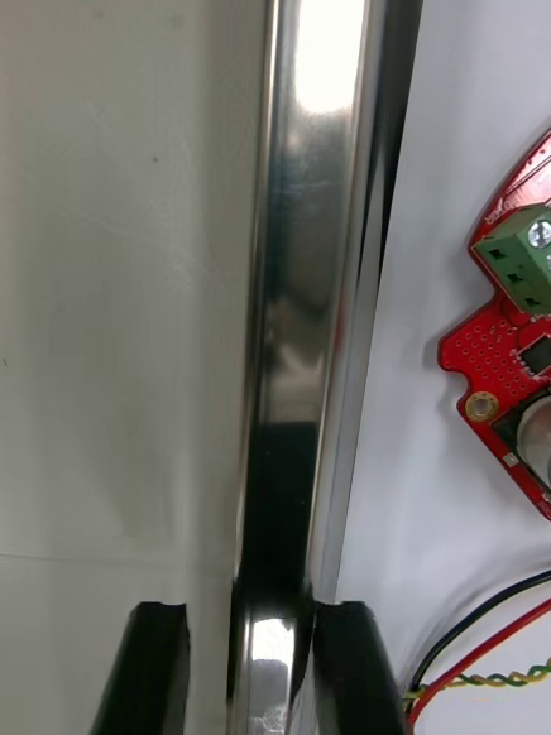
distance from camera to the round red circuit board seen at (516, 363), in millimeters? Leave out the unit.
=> 92
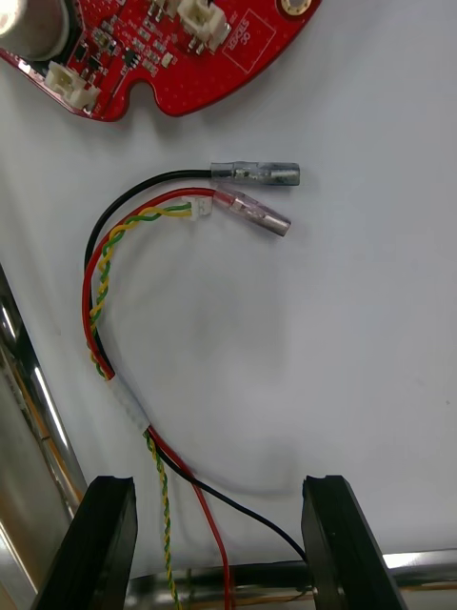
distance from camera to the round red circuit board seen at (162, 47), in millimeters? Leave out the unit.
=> 79
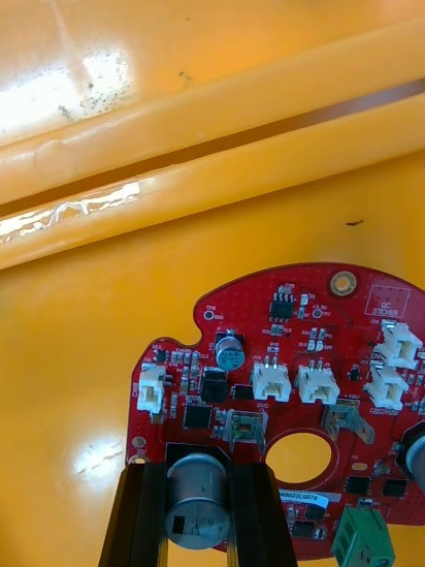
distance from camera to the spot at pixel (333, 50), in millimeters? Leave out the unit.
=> 109
